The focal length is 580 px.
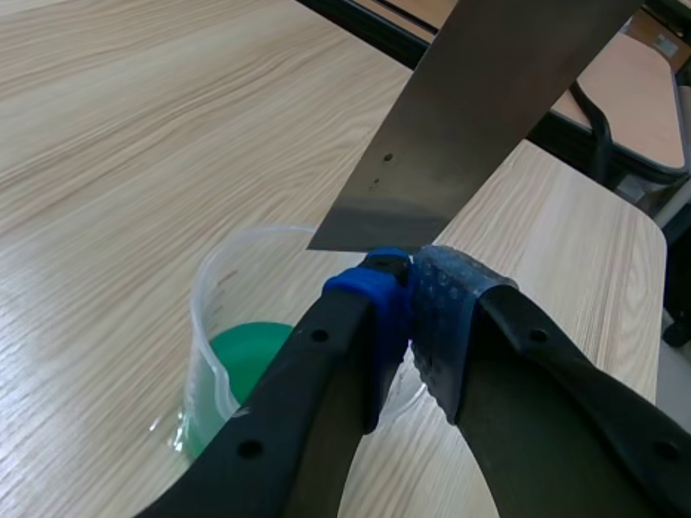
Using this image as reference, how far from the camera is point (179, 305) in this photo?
0.310 meters

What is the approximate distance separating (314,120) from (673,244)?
1531 millimetres

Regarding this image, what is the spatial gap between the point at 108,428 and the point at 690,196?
1.593 m

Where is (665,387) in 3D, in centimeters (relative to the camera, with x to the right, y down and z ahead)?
(85.0, 34.1, 151.4)

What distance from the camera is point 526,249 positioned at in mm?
450

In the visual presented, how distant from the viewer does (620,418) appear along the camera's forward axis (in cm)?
7.1

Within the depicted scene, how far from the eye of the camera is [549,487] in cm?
8.1

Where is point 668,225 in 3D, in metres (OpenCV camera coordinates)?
(0.946, -0.098, 1.664)

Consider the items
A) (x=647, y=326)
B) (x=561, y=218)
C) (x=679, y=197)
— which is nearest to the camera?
(x=647, y=326)

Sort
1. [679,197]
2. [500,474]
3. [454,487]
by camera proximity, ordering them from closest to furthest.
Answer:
[500,474] → [454,487] → [679,197]

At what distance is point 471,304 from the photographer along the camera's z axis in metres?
0.101

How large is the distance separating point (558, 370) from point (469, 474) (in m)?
0.239

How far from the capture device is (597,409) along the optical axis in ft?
0.238

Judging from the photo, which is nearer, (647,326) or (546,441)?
(546,441)

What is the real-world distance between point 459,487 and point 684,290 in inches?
62.90

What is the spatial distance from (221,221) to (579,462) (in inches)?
12.28

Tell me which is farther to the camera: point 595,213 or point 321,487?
point 595,213

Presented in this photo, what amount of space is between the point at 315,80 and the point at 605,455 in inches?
19.21

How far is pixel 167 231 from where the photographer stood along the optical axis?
0.343 m

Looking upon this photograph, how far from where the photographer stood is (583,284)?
0.443 metres

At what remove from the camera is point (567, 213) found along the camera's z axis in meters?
0.507

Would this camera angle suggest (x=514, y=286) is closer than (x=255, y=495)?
No

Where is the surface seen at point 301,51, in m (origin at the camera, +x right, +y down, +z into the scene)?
(-0.042, -0.196, 0.547)
